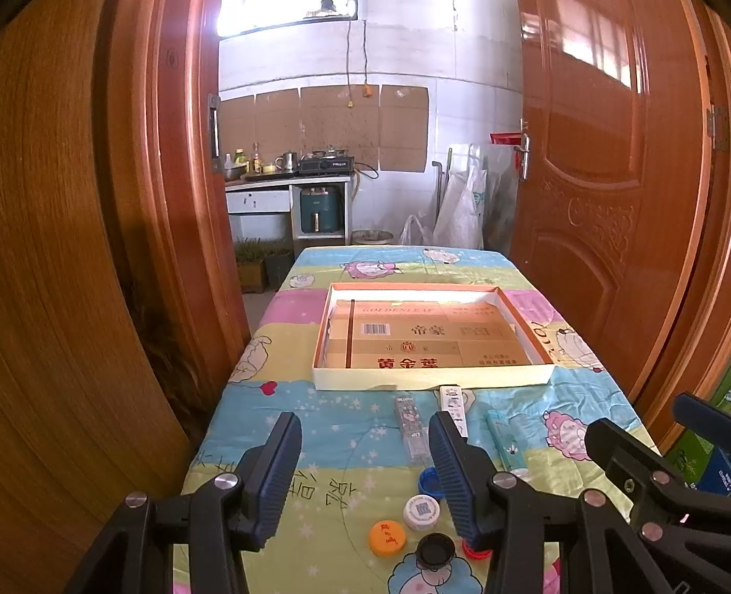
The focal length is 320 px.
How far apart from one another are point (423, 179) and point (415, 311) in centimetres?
189.9

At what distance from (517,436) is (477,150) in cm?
227.6

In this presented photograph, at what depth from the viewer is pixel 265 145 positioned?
81.27 inches

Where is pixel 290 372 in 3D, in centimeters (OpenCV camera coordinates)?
(-9.4, 9.3, 38.2)

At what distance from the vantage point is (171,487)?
0.230 metres

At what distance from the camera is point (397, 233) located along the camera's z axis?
2308 mm

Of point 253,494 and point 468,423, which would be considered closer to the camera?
point 253,494

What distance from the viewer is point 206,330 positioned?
34.0 centimetres

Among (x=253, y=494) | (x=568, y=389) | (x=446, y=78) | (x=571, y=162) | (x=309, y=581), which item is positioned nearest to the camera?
(x=253, y=494)

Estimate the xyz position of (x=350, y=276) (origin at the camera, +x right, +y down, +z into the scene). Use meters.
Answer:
(-0.030, -0.043, 0.660)

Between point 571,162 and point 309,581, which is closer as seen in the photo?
point 309,581

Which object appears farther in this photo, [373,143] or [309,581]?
[373,143]

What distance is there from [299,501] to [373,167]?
7.263 ft

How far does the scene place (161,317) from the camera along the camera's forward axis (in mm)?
289

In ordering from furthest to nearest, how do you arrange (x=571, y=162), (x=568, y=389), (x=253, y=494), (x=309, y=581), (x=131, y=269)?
(x=571, y=162) → (x=568, y=389) → (x=131, y=269) → (x=309, y=581) → (x=253, y=494)

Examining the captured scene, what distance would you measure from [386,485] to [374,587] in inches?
3.83

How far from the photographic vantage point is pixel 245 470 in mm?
77

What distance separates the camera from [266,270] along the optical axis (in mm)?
2044

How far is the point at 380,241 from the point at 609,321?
5.236 feet

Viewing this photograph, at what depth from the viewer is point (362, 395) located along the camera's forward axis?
1.149 feet

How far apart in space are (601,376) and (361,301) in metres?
0.412

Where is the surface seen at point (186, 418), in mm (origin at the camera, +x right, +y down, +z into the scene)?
(-193, 124, 283)

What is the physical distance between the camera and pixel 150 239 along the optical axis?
0.835 ft
